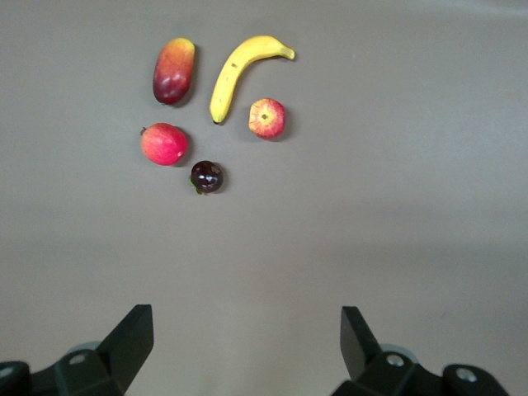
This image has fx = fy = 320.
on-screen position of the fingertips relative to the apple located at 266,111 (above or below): Below.
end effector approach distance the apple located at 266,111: 40 cm.
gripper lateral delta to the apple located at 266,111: Right: 1 cm.
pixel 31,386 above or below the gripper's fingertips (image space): Below.
